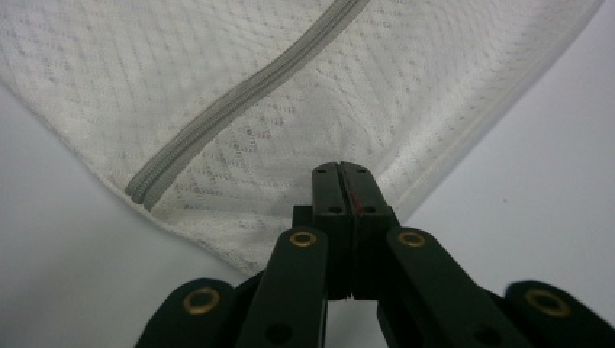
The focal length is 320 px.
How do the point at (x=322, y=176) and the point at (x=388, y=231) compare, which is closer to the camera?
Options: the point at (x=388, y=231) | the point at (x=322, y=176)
the point at (x=388, y=231)
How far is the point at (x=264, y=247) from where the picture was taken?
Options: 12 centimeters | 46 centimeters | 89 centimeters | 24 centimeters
12 centimeters
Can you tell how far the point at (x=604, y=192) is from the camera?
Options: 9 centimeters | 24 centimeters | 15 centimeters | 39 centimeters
15 centimeters
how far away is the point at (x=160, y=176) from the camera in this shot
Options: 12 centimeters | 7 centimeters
12 centimeters
